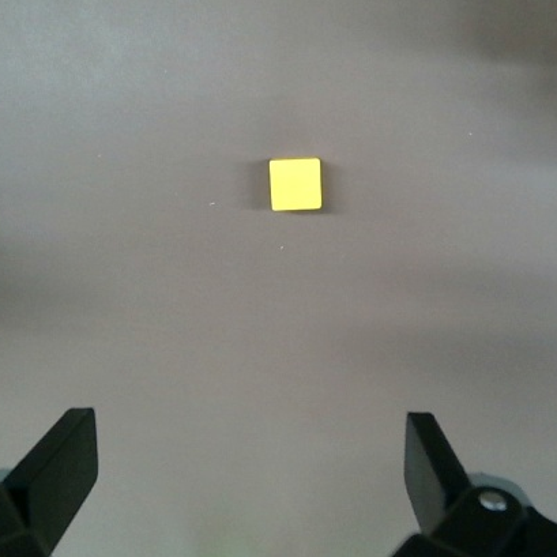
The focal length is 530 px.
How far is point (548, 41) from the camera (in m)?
0.536
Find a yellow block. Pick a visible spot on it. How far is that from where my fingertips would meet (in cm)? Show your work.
Where the fingertips would meet: pixel (256, 425), depth ~ 16.4 cm
Yellow block: pixel (294, 177), depth ~ 51.4 cm
Ahead = object depth - fingertip depth = 51.4 - 16.4 = 35.0 cm
Right of the fingertips ~ 1.5 cm
Down from the fingertips ~ -11.4 cm
Total distance = sqrt(ahead**2 + right**2 + down**2) = sqrt(35.0**2 + 1.5**2 + (-11.4)**2) = 36.8 cm
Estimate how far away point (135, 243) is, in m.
0.584
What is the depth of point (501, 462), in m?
0.630
